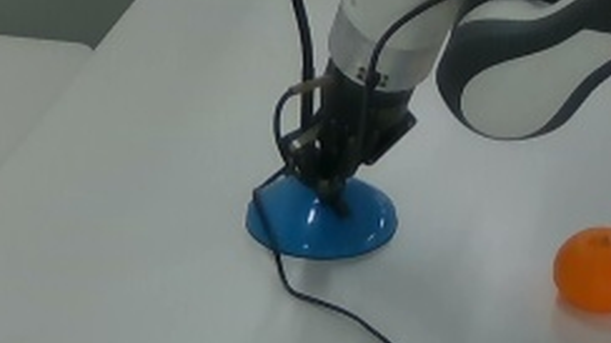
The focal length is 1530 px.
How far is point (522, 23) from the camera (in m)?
1.043
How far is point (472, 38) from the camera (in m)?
1.060
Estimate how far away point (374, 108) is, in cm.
122.4
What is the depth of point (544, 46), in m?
1.030
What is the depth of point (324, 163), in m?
1.327
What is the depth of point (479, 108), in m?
1.070
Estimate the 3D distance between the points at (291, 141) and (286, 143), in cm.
0.5
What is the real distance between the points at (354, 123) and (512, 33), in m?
0.218
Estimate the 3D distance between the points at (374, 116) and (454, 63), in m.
0.163
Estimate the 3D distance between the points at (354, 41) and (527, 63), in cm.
17.2
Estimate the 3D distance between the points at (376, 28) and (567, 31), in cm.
17.3
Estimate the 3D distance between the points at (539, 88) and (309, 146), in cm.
27.0
